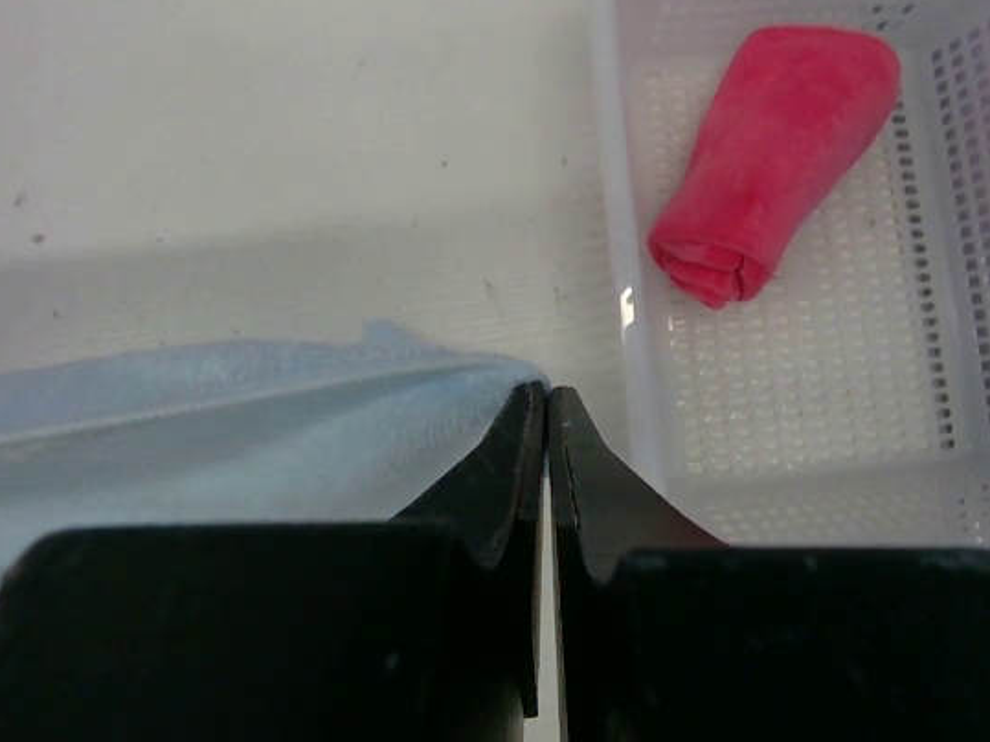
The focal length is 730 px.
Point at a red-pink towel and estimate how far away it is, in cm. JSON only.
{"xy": [805, 98], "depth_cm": 39.0}
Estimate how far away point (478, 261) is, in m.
0.445
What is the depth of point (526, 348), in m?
0.442
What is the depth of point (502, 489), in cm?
9.1
